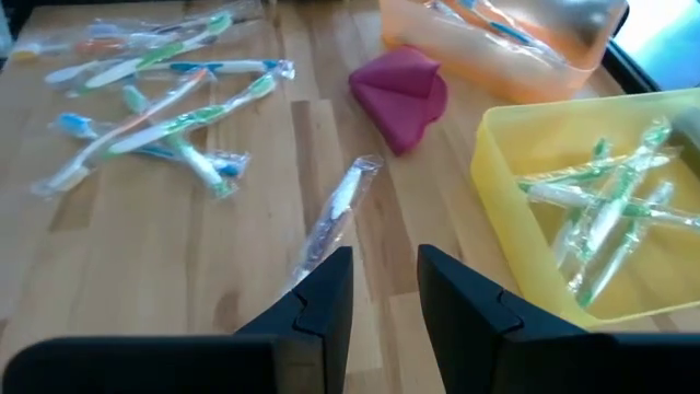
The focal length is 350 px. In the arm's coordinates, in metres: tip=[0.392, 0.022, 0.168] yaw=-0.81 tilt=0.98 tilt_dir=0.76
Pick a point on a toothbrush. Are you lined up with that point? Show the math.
Toothbrush: at (73, 171)
Where the gripper would land if it went straight down: (370, 363)
Offset right in the picture: about -0.267 m
Offset up in the picture: about 0.153 m
Picture right, in the arm's axes = (cos(yaw), sin(yaw)) = (cos(-0.81), sin(-0.81)) = (0.689, -0.724)
Picture up, in the arm's axes = (-sin(yaw), cos(yaw)) = (0.724, 0.689)
Move = offset right * picture right + offset up * picture up = -0.267 * (0.689, -0.724) + 0.153 * (0.724, 0.689) = (-0.073, 0.299) m
Target = tip + move = (0.392, 0.022) + (-0.073, 0.299) = (0.319, 0.321) m
Length of the move = sqrt((-0.073)^2 + 0.299^2) = 0.308 m
Lined up (within 0.02 m)? 0.308 >= 0.02, so no
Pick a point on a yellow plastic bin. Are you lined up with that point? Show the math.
Yellow plastic bin: at (536, 138)
Where the gripper would land if it went straight down: (370, 363)
Offset right in the picture: about 0.164 m
Offset up in the picture: about 0.196 m
Picture right, in the arm's axes = (cos(yaw), sin(yaw)) = (cos(-0.81), sin(-0.81)) = (0.689, -0.724)
Picture up, in the arm's axes = (-sin(yaw), cos(yaw)) = (0.724, 0.689)
Move = offset right * picture right + offset up * picture up = 0.164 * (0.689, -0.724) + 0.196 * (0.724, 0.689) = (0.255, 0.016) m
Target = tip + move = (0.392, 0.022) + (0.255, 0.016) = (0.647, 0.038) m
Length of the move = sqrt(0.255^2 + 0.016^2) = 0.256 m
Lined up (within 0.02 m)? 0.256 >= 0.02, so no
